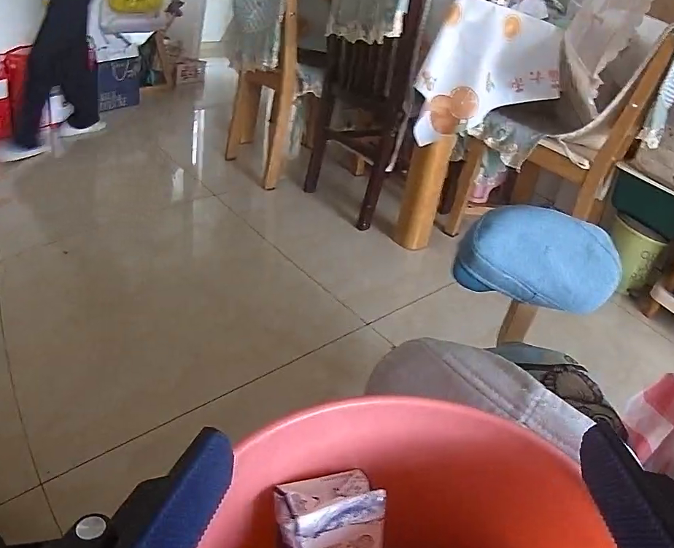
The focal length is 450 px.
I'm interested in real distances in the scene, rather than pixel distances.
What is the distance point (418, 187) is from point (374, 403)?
3.706 feet

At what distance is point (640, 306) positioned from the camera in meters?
1.28

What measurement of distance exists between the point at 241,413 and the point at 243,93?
4.398ft

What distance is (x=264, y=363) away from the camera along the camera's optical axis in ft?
3.05

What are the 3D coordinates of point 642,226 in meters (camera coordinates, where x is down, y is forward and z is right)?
(-0.178, 1.241, 1.002)

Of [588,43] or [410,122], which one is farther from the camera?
[410,122]

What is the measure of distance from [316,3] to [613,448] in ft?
5.06

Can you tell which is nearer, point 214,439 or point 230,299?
point 214,439

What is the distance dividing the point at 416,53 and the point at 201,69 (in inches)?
99.82

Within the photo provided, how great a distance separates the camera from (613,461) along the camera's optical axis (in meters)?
0.08

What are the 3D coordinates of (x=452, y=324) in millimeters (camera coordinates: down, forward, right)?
(127, 1107, 292)

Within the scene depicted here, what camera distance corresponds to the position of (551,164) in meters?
1.17

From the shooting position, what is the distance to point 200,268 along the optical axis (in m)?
1.18

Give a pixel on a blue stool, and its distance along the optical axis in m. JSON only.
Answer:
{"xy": [539, 259], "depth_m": 0.541}

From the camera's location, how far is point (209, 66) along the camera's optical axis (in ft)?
10.71

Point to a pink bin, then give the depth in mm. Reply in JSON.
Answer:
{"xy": [554, 481], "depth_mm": 186}

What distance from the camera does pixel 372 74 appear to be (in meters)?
1.21

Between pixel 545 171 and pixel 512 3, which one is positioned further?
pixel 545 171

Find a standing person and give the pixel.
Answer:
(72, 14)

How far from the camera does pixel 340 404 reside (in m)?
0.21
